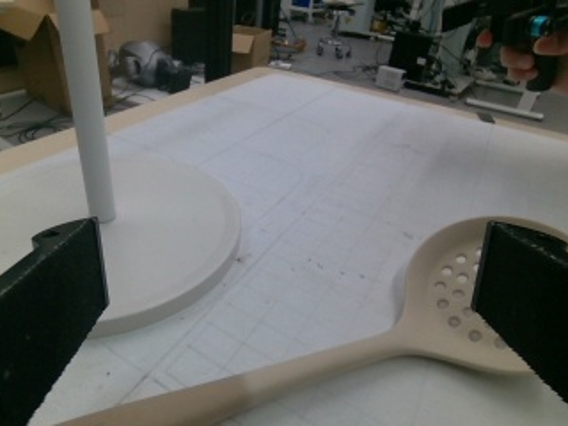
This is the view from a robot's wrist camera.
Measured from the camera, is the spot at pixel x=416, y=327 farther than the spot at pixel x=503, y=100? no
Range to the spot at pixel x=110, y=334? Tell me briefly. Roughly 8 in.
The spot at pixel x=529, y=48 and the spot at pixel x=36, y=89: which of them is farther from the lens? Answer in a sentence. It's the spot at pixel x=36, y=89.
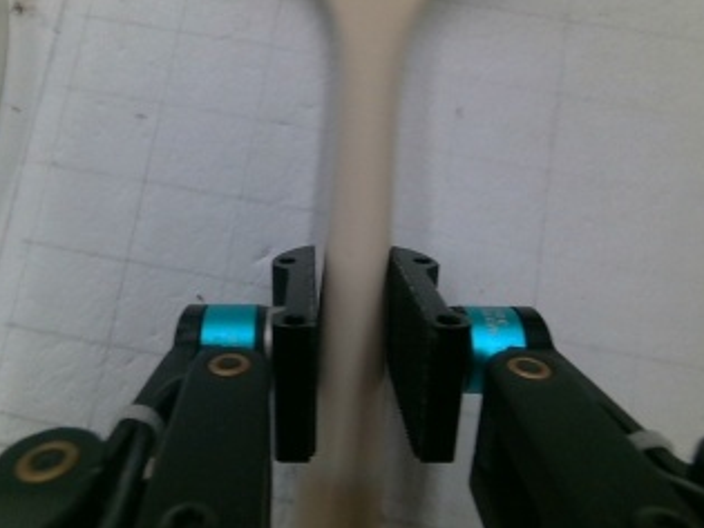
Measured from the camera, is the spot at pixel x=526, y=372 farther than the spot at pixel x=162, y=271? no
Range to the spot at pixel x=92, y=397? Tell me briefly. Roughly 4 in.
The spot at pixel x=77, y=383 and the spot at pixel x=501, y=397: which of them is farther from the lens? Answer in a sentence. It's the spot at pixel x=77, y=383.
